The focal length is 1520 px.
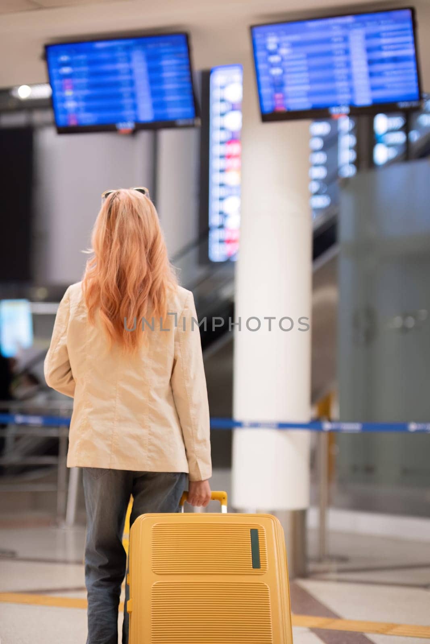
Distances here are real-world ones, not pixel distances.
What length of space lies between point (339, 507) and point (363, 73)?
8.15 meters

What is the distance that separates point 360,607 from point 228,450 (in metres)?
11.7

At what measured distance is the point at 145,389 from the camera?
545cm

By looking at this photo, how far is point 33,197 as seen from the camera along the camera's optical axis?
28.1m

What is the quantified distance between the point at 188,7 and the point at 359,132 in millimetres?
11103

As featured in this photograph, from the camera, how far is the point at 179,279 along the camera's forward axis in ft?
19.6

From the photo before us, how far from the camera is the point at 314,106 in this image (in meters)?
9.54

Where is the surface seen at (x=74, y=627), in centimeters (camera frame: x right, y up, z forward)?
(-71, -154, 769)

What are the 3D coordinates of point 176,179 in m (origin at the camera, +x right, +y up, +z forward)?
(-0.71, 2.64, 28.14)

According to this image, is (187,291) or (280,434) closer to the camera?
(187,291)

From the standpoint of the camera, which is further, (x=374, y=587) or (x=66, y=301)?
(x=374, y=587)

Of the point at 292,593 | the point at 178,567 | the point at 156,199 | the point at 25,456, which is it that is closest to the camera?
the point at 178,567

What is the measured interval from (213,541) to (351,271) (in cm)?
1336

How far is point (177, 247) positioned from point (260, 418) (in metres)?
17.4

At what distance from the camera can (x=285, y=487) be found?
1056 cm

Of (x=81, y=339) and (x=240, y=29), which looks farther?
(x=240, y=29)

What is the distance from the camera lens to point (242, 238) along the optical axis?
35.9 ft

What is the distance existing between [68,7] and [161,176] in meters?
18.6

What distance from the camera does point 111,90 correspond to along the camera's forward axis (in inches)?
402

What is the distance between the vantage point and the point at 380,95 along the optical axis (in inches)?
365

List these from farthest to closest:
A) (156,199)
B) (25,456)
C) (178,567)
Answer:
1. (156,199)
2. (25,456)
3. (178,567)

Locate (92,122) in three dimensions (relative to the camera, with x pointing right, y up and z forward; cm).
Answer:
(-83, 135, 1033)

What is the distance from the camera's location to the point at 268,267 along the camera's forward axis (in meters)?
10.7
